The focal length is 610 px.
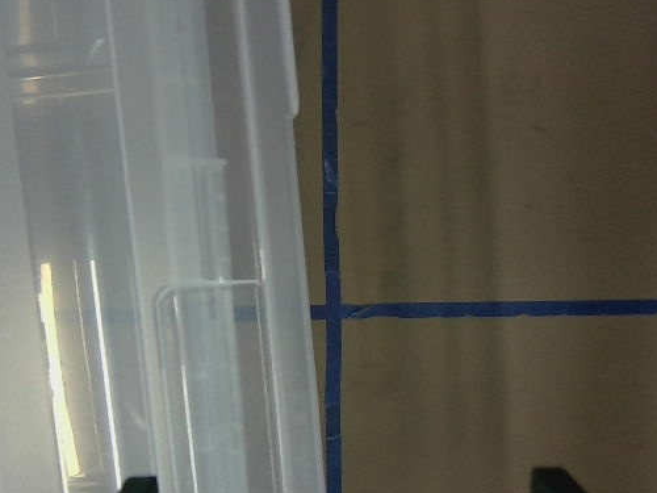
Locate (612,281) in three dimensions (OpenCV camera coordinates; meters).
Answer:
(0.182, 0.023, 0.401)

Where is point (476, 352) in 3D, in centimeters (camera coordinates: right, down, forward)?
(9.6, 6.9, 40.2)

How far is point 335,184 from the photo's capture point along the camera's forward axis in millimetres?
391

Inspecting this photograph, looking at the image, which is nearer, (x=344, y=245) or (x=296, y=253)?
(x=296, y=253)

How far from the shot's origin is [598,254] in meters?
0.399

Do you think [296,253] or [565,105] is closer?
[296,253]

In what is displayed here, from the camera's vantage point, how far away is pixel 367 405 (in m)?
0.402

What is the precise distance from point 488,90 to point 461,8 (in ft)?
0.171

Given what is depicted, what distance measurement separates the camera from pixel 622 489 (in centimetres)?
41.1

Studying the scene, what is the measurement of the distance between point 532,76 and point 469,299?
14.4 cm

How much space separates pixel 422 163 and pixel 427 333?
10.9 centimetres

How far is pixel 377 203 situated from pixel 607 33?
17.4 cm

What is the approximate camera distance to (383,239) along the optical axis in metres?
0.394

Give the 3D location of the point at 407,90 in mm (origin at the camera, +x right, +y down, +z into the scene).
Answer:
(49, -98, 388)

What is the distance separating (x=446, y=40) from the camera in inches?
15.23

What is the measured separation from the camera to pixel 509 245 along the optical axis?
39.7 centimetres

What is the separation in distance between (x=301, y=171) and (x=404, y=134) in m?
0.068

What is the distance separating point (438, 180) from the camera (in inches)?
15.46

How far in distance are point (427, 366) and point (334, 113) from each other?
0.173m

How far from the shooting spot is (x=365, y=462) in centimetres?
40.5

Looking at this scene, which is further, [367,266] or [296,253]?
[367,266]
